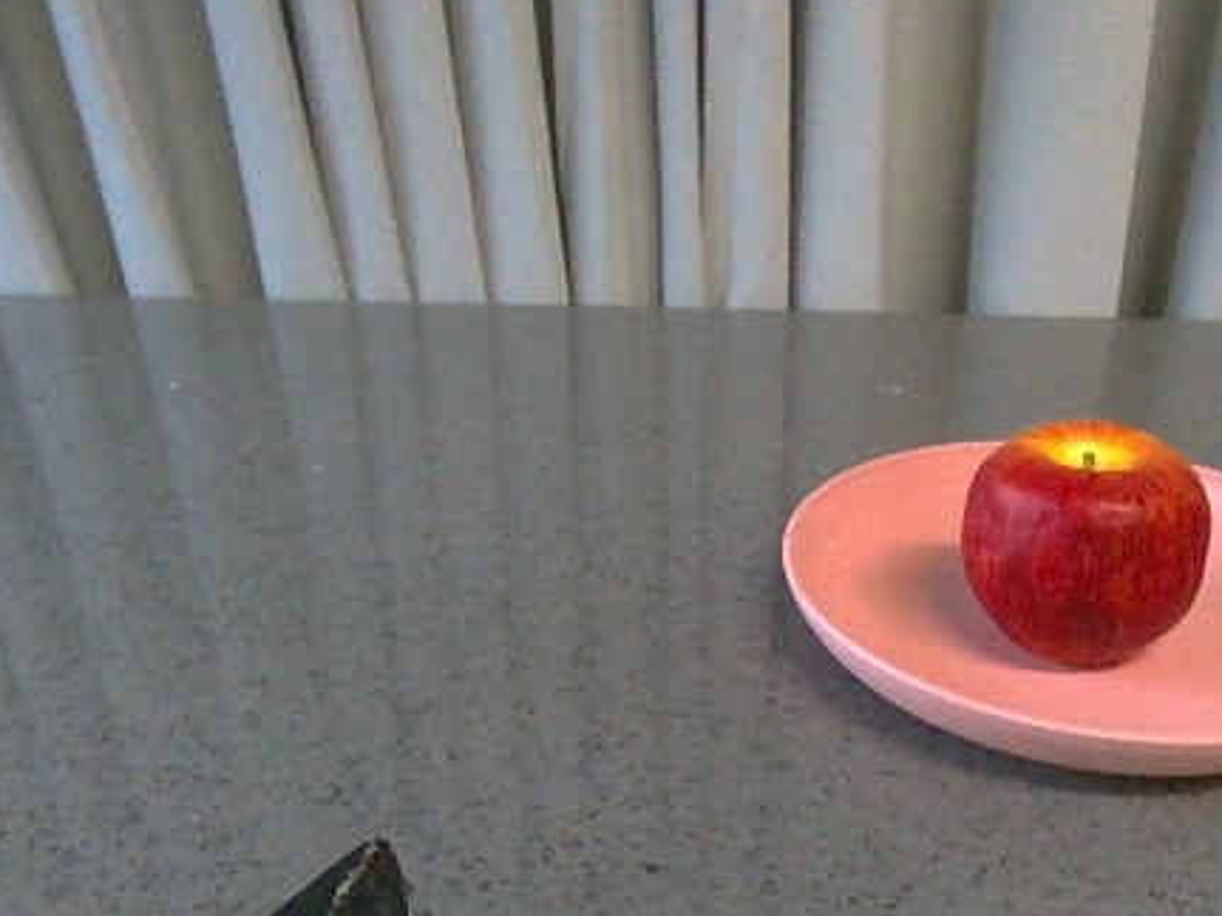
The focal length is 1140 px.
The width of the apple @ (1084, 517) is 6.9 centimeters.
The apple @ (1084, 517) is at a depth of 30.7 centimeters.
